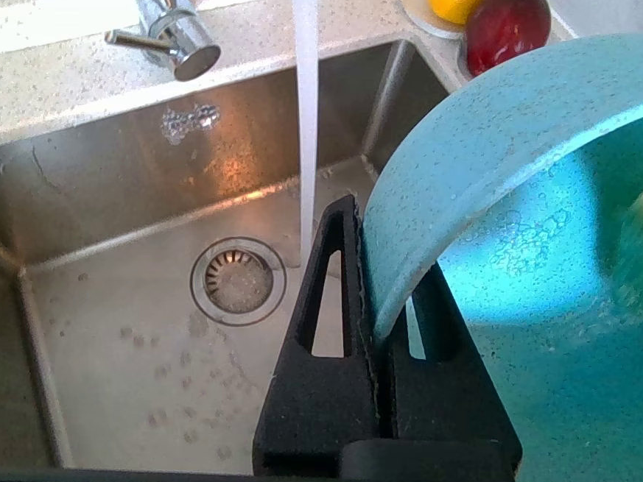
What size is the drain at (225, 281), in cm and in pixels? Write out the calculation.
Actual size ≈ 11.6 cm
Edges: (191, 281), (285, 281)
Size in the image = 285 − 191 = 94 px
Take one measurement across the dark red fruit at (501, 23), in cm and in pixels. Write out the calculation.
Actual size ≈ 8.3 cm
Edges: (467, 39), (547, 4)
Size in the image = √((547 − 467)² + (39 − 4)²) = 87 px
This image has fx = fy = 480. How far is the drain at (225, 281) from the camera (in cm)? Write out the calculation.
Depth = focal length × actual size ÷ size in the image = 480 × 11.6 ÷ 94 = 59.2 cm
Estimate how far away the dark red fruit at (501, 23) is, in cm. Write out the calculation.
Depth = focal length × actual size ÷ size in the image = 480 × 8.3 ÷ 87 = 45.8 cm
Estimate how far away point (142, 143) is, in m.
0.48
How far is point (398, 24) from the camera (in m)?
0.52
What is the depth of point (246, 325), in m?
0.57
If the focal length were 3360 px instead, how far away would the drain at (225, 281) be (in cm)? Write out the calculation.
Depth = focal length × actual size ÷ size in the image = 3360 × 11.6 ÷ 94 = 414.6 cm
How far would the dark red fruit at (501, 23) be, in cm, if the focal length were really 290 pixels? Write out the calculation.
Depth = focal length × actual size ÷ size in the image = 290 × 8.3 ÷ 87 = 27.7 cm
